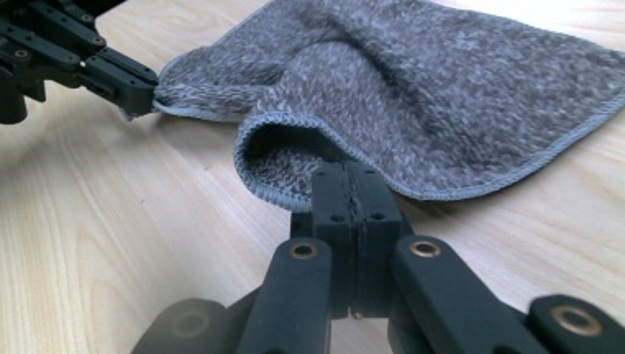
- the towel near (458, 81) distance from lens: 16.7 cm
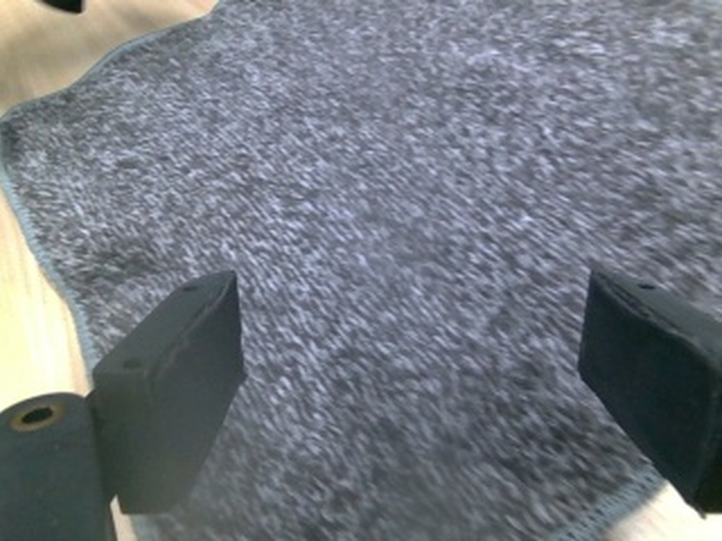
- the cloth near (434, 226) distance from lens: 16.1 cm
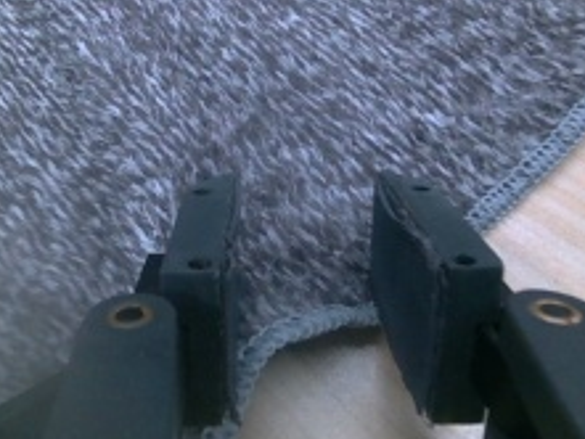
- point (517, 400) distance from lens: 6.7 cm
